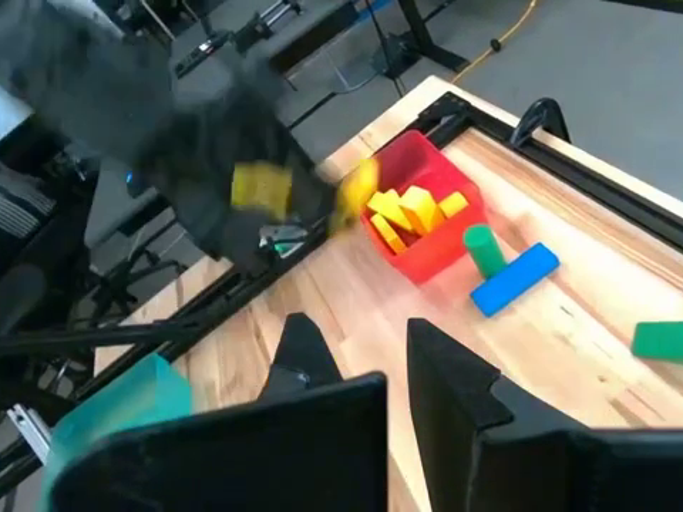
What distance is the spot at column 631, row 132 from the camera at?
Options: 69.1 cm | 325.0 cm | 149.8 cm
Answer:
149.8 cm
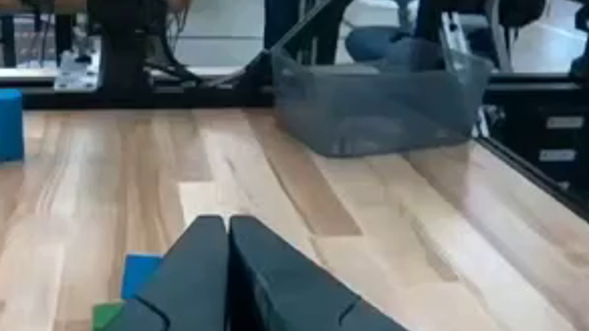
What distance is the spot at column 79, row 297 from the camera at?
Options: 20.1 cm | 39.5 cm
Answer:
39.5 cm
